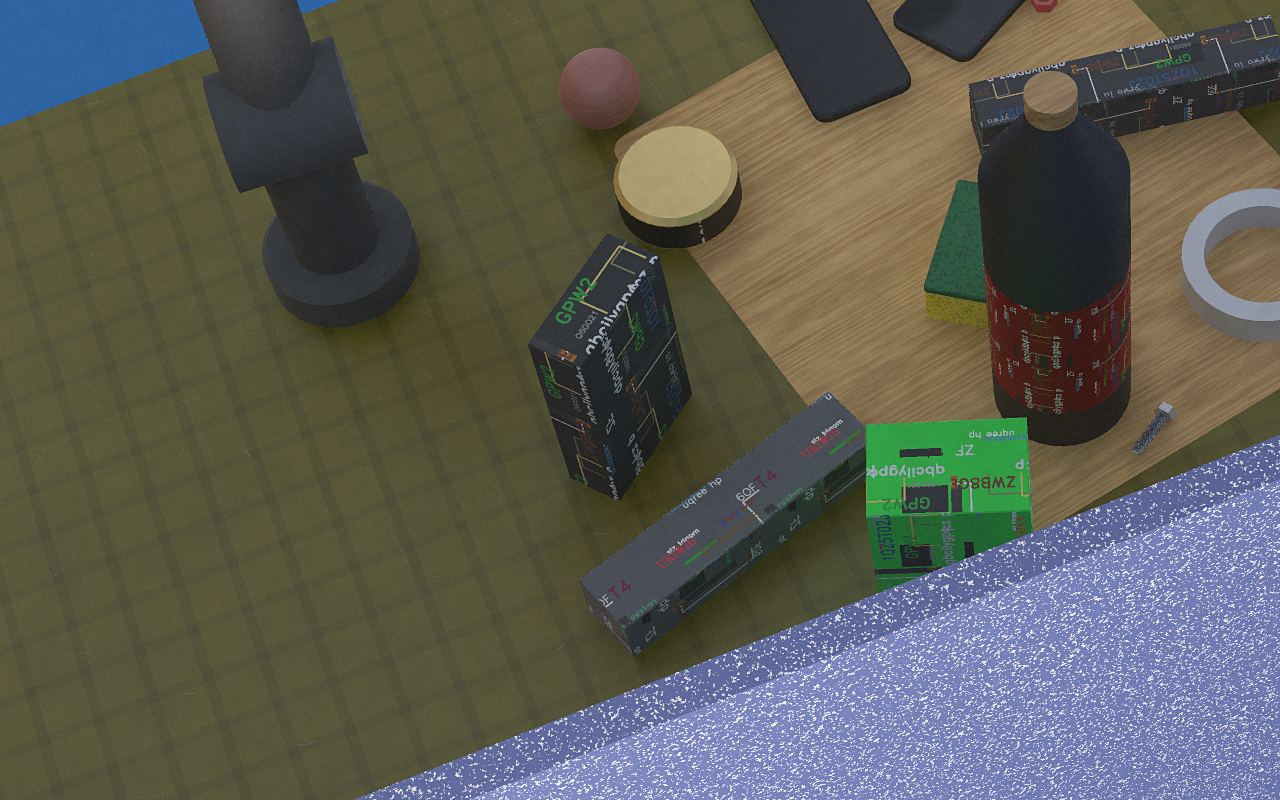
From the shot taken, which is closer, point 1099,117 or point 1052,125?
point 1052,125

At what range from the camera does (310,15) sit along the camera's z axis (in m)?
2.164

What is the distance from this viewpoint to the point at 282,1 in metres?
1.819

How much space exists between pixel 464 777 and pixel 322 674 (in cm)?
63.3

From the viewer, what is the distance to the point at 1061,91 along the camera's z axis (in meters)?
1.644

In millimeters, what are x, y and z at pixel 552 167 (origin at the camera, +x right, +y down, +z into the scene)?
(-61, -162, 2059)

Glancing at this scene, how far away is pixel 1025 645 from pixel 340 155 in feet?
2.374

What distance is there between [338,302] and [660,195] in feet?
0.749

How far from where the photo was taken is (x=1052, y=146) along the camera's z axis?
165.9 centimetres

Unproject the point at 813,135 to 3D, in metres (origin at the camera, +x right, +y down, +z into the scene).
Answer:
(0.120, -0.183, 2.041)

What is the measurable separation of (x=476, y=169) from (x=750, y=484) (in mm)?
354

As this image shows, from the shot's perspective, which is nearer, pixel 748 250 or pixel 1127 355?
pixel 1127 355

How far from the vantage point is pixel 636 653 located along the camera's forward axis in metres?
1.844

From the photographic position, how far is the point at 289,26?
72.05 inches

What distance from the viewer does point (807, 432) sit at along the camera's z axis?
1869mm

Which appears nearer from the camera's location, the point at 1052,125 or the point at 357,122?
the point at 1052,125

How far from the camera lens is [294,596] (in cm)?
190.5

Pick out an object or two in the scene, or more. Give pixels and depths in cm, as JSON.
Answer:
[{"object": "ball", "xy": [599, 88], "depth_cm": 202.5}]
